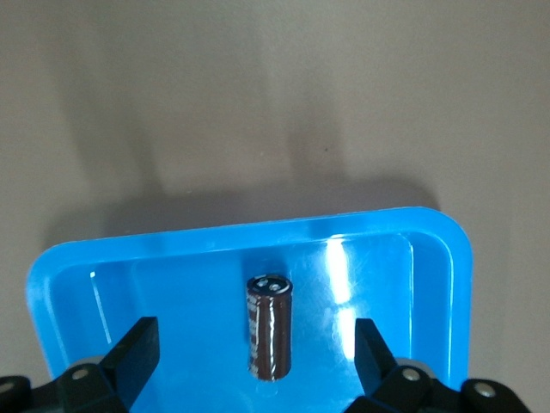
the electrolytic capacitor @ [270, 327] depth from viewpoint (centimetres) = 20
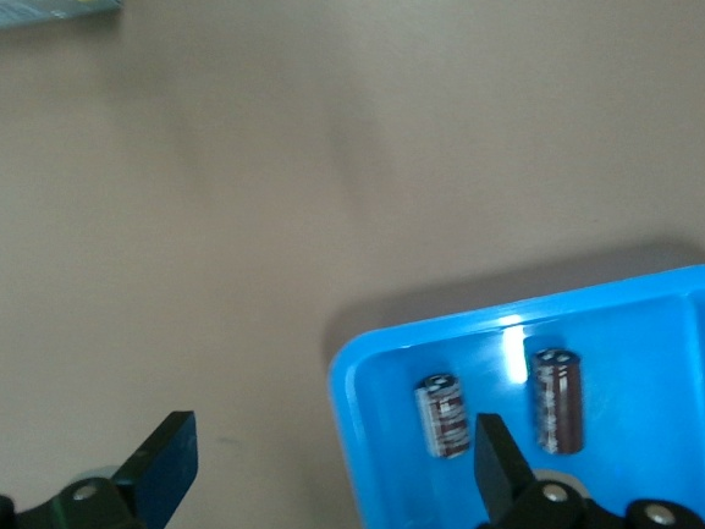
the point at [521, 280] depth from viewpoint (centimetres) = 31
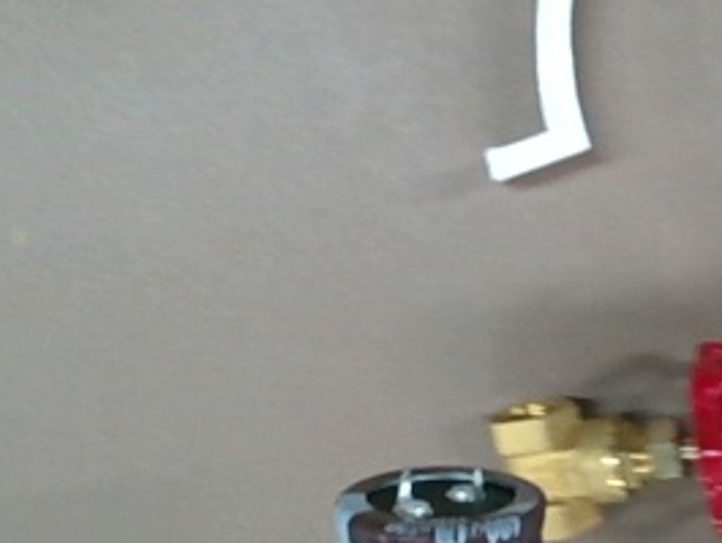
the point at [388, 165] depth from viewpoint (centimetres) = 30
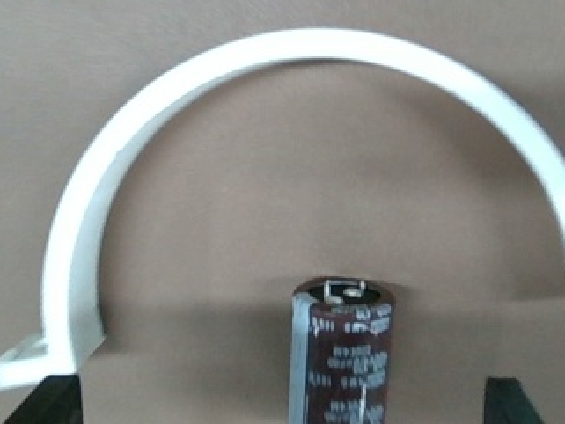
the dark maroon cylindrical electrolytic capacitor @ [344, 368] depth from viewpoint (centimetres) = 20
